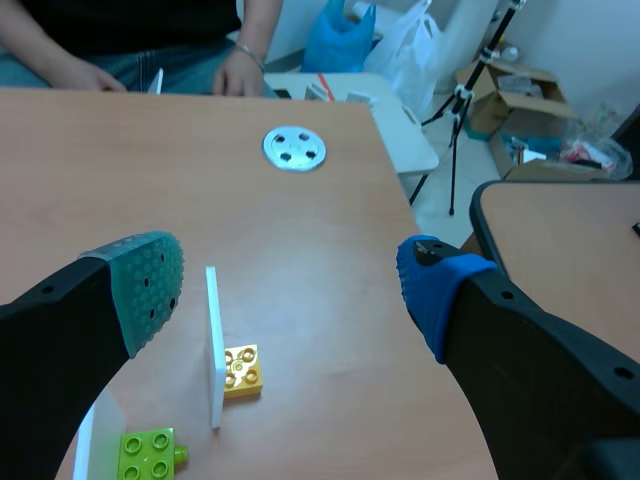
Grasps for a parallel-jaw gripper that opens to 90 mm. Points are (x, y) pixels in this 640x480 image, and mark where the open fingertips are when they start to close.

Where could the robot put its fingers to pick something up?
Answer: [[191, 341], [242, 339]]

